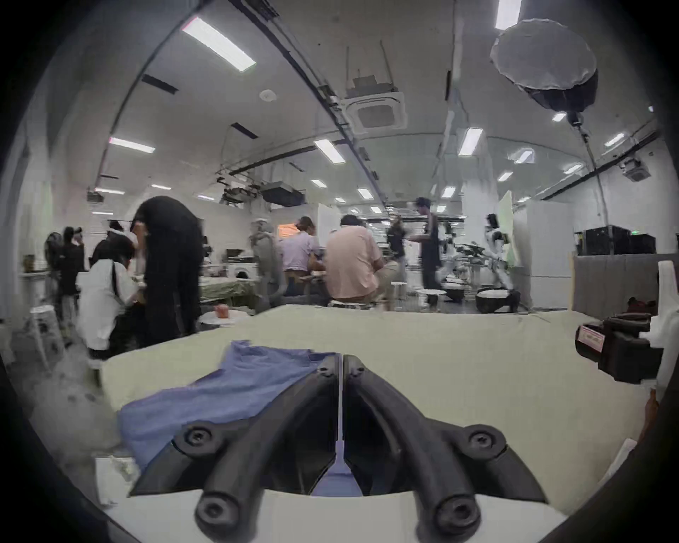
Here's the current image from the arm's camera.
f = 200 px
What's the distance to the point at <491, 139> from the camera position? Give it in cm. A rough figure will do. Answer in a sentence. From where the picture was taken, the point at <491, 139> is about 442 centimeters away.
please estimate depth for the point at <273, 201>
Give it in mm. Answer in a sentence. The z-distance from the camera to the point at <273, 201> is 6819 millimeters.
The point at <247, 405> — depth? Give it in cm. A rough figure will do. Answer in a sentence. The distance from the camera to the point at <247, 405> is 32 centimeters.
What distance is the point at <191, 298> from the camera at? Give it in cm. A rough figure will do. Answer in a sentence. Relative to the camera, the point at <191, 298> sits at a depth of 98 centimeters.
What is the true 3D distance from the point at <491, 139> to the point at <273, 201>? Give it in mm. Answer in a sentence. The segment joining the point at <491, 139> and the point at <273, 201> has a length of 7983 millimeters.
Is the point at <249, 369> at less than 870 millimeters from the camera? yes
